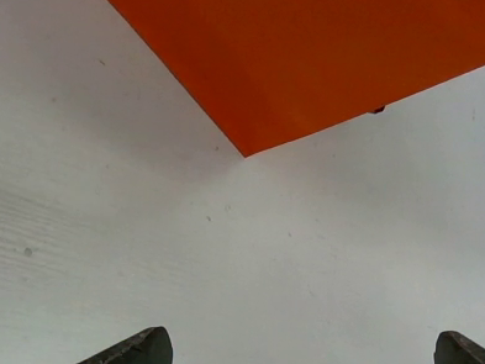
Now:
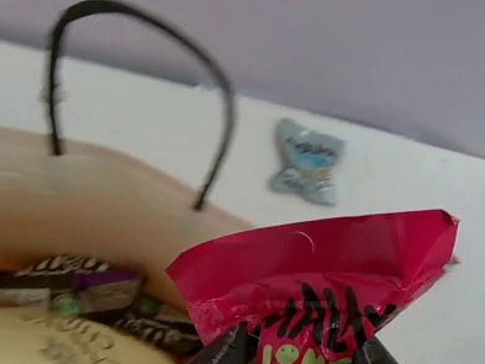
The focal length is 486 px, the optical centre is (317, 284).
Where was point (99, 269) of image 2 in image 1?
out of view
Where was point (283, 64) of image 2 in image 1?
out of view
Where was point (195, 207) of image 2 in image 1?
out of view
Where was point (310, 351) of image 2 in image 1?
moved
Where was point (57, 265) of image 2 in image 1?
out of view
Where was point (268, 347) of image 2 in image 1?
moved
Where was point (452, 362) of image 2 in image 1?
[445, 153]
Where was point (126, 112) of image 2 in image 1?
out of view
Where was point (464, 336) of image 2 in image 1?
[457, 136]
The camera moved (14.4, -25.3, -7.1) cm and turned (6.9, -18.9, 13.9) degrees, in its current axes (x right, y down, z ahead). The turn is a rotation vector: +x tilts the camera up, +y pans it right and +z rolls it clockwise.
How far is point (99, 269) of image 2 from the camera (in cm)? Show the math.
Same point in image 1: out of view, so can't triangulate
Depth by eye ≈ 36.6 cm
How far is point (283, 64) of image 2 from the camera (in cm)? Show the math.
Same point in image 1: out of view, so can't triangulate
Depth by eye ≈ 56.3 cm
